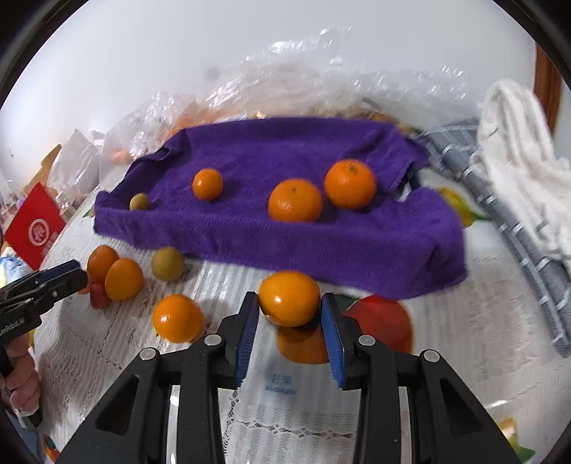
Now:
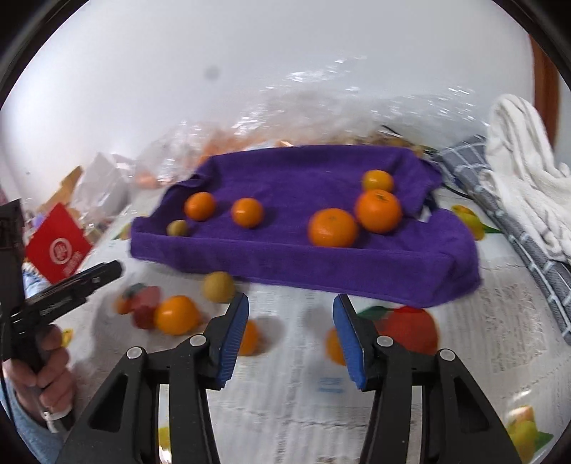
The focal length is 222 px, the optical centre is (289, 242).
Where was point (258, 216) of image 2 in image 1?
[216, 188]
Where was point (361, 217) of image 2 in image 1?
[329, 190]
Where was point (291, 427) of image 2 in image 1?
[234, 428]
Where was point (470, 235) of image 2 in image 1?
[455, 219]
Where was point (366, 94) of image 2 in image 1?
[350, 67]
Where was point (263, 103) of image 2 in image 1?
[240, 75]
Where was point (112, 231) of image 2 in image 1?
[83, 209]
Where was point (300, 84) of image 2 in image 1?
[280, 56]
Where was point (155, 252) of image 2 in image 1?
[114, 228]
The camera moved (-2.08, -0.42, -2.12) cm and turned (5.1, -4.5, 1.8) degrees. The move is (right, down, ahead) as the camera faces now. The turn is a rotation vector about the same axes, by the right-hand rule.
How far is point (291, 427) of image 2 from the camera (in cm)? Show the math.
Match in image 1: (234, 428)
Lens distortion: too large to triangulate
Depth by eye ≈ 10.1 cm
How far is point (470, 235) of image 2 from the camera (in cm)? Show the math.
Match in image 1: (455, 219)
Lens distortion: too large to triangulate
Depth by eye ≈ 13.4 cm
